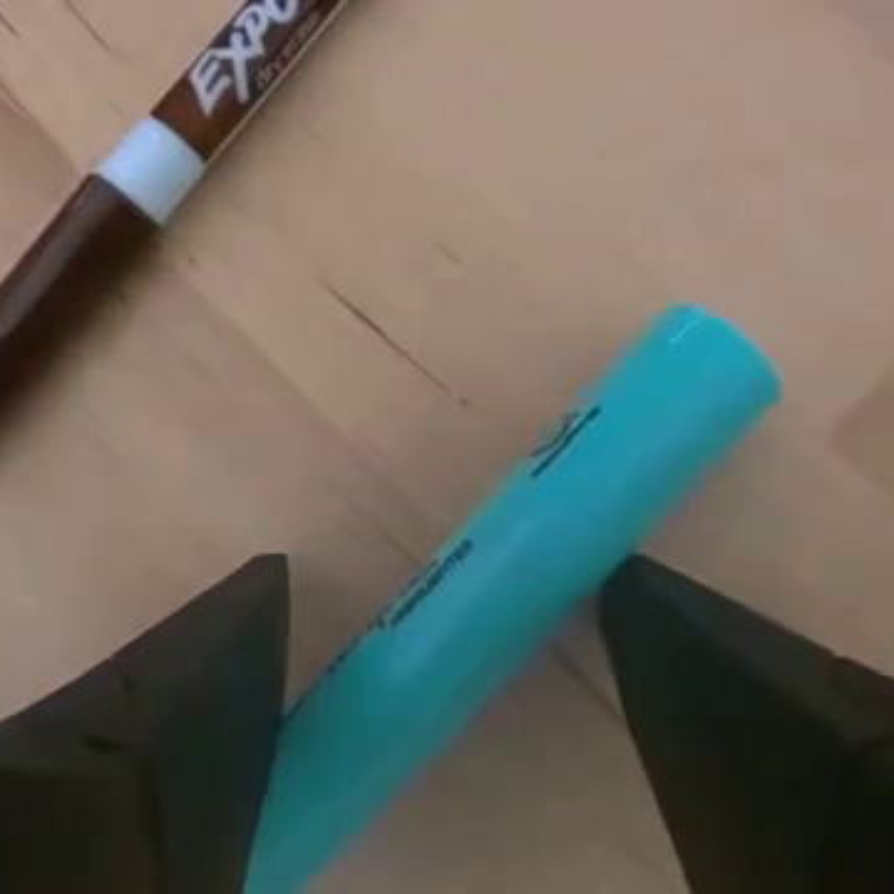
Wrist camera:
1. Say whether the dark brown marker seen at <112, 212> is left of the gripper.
yep
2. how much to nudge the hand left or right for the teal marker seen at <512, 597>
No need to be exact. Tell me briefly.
For the teal marker seen at <512, 597>: 5 mm right.
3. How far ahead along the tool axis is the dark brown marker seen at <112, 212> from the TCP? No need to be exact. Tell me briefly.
17 mm or so.
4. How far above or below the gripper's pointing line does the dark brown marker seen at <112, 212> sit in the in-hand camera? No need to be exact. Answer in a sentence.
Nudge it 48 mm up.
